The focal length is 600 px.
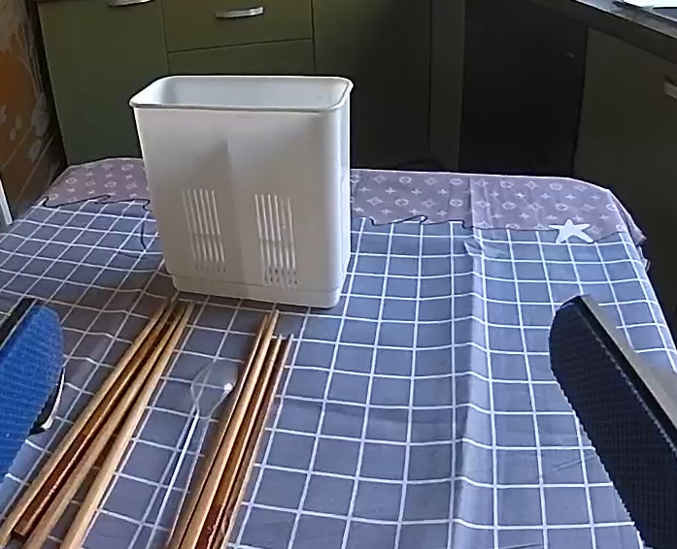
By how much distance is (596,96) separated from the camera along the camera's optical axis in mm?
1055

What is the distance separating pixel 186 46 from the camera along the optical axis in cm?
172.4

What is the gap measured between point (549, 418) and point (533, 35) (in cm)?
112.9

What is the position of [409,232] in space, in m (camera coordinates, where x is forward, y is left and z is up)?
(0.522, -0.062, 0.036)

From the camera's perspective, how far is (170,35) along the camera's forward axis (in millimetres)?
1694

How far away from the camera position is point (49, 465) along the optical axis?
31.4cm

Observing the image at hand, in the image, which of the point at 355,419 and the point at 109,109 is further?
the point at 109,109

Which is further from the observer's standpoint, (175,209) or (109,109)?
(109,109)

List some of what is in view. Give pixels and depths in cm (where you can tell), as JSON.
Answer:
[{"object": "clear plastic spoon", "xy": [187, 465]}, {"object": "light chopsticks", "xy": [100, 440], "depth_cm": 33.3}]

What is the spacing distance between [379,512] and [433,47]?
182.6 centimetres

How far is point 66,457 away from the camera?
0.32 m

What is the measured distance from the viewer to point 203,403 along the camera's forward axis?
36.7 cm

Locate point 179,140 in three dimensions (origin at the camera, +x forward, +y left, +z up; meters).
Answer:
(0.375, 0.104, 0.086)

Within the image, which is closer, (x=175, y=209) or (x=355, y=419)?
(x=355, y=419)

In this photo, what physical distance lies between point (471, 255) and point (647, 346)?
165 millimetres

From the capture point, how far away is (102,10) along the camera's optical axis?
1597mm

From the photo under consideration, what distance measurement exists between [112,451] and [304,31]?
1.69 m

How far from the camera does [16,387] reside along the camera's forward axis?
0.09 metres
